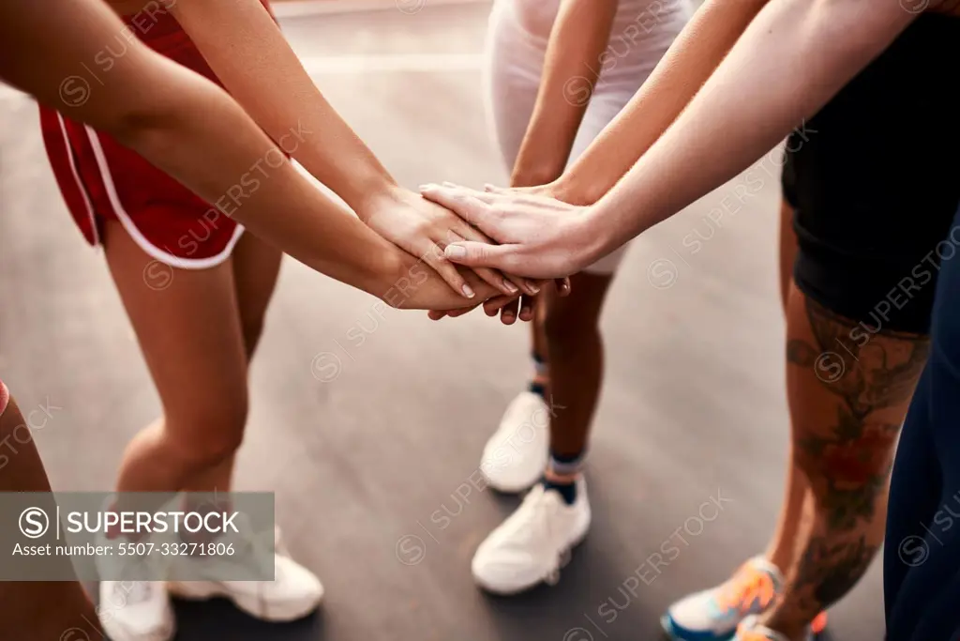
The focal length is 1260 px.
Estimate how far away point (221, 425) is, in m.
1.667
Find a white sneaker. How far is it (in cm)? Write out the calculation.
Position in the image: (253, 593)
Opposite edges: (171, 582), (322, 593)
Span in pixels = √((322 - 171)² + (593 - 582)²) = 151 px
Physical span ≈ 23.0 cm
Depth = focal length · physical span / span in pixels = 1260 · 23.0 / 151 = 191.9 cm
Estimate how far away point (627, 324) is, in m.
2.532
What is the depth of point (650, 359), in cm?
242.7
